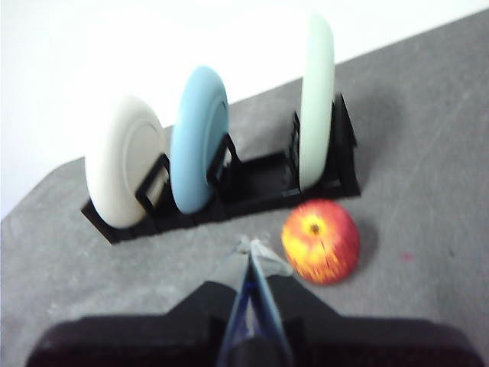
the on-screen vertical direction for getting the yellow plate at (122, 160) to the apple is down
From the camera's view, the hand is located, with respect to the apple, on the left.
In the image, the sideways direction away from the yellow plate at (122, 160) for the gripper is right.
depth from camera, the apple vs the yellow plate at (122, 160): closer
